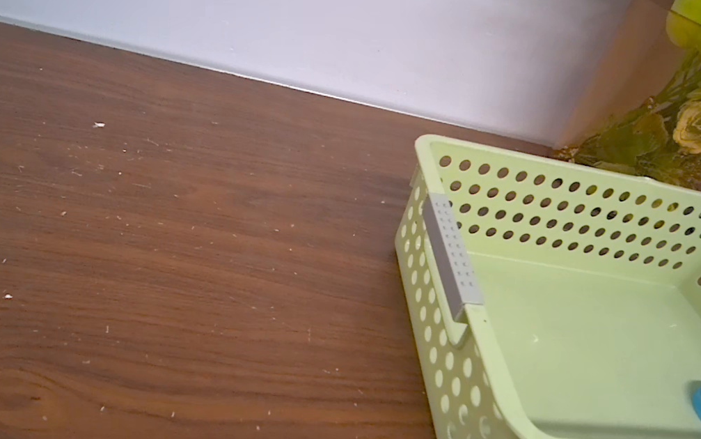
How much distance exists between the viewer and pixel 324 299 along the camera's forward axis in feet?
1.019

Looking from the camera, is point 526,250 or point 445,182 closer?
point 445,182

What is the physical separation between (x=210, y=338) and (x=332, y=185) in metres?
0.188

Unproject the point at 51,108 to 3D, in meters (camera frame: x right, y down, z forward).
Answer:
(-0.252, -0.086, 0.390)

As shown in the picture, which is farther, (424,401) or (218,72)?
(218,72)

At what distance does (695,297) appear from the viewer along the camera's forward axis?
419mm

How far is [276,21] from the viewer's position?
0.526 metres

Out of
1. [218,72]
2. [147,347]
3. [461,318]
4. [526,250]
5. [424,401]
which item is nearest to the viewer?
[461,318]

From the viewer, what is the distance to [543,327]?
13.52 inches

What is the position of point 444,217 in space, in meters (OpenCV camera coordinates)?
(0.051, 0.000, 0.260)

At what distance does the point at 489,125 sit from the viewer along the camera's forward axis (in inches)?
24.45

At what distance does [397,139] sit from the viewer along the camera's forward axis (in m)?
0.511

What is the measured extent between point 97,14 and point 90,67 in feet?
0.281

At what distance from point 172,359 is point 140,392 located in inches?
0.95

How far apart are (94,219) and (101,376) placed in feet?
0.387

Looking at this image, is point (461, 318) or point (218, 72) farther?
point (218, 72)

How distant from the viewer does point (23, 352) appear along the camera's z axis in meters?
0.228

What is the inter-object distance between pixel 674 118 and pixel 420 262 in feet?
1.055

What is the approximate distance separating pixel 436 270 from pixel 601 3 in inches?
16.91

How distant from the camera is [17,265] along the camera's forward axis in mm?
266

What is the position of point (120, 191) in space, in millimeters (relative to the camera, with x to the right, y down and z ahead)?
(-168, -17, 336)

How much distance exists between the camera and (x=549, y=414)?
0.287 meters

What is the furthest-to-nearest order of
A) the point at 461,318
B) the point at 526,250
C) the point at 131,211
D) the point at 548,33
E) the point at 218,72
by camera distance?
the point at 548,33 → the point at 218,72 → the point at 526,250 → the point at 131,211 → the point at 461,318
